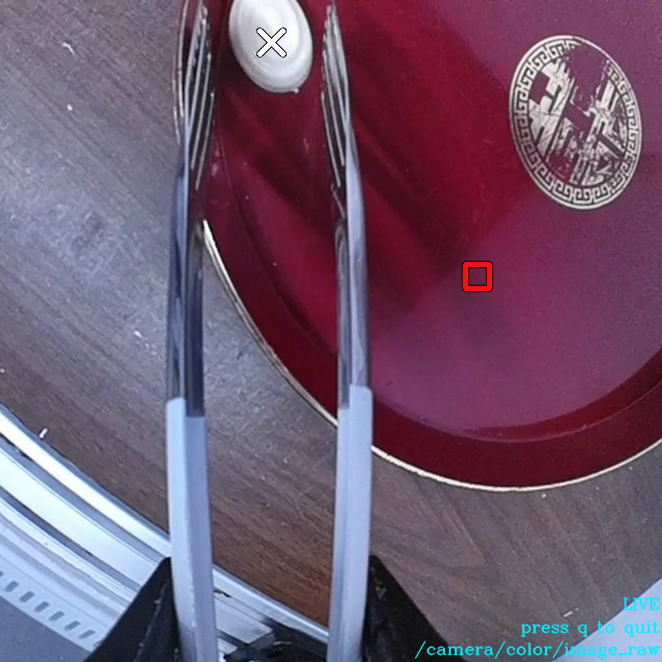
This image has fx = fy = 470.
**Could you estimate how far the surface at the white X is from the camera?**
12.6 cm.

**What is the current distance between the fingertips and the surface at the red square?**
12.9 cm.

